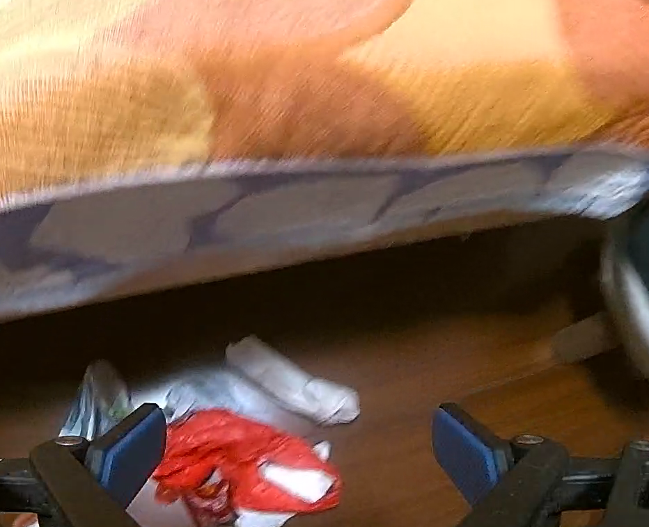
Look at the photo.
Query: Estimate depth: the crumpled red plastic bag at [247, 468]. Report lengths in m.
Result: Roughly 0.471 m
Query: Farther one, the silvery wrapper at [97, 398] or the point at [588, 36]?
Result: The silvery wrapper at [97, 398]
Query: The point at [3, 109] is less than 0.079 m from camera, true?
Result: Nope
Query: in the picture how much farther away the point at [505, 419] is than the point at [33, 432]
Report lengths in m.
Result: Roughly 0.101 m
